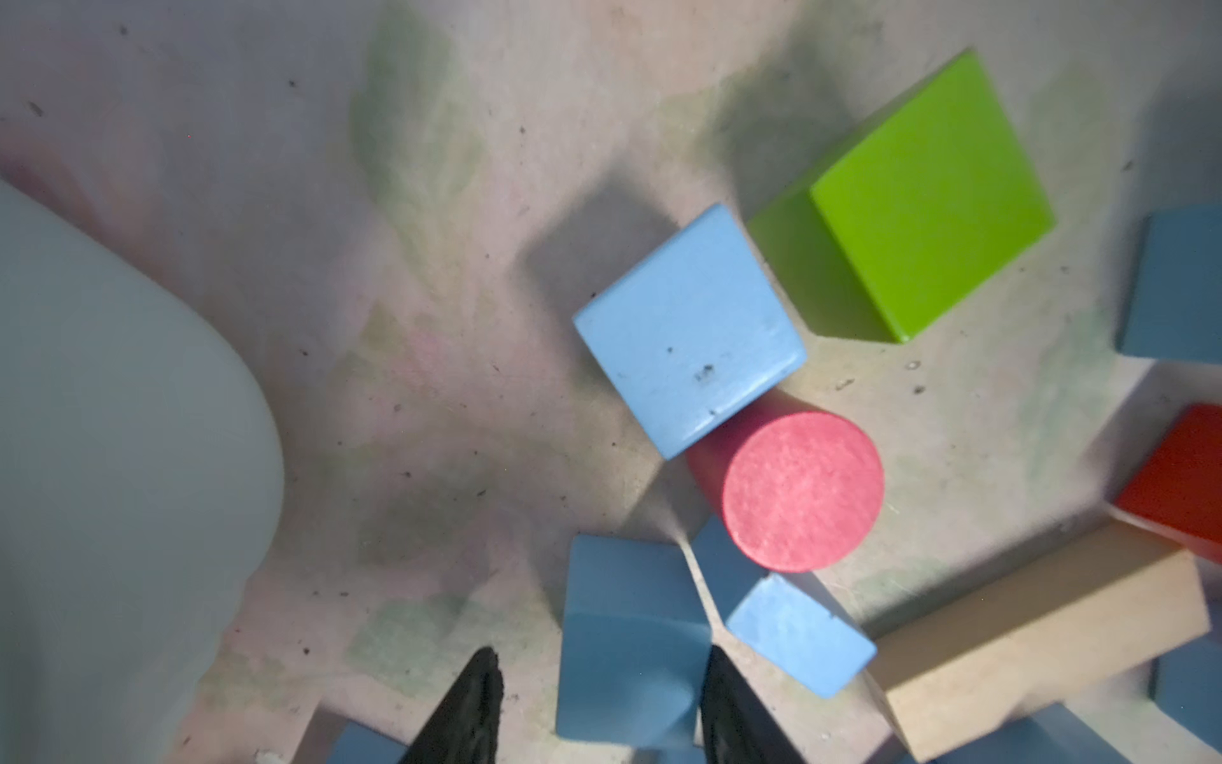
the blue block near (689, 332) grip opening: 3.0 centimeters
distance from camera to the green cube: 6.8 centimeters
